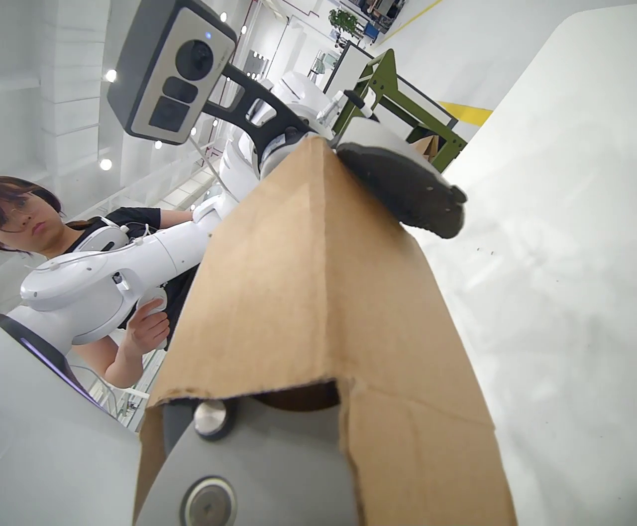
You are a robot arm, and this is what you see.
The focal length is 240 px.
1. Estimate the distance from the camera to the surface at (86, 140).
3.18 metres
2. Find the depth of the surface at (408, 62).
2.26 metres
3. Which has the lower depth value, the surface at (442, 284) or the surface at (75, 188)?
the surface at (442, 284)
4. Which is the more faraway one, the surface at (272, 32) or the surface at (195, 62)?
the surface at (272, 32)
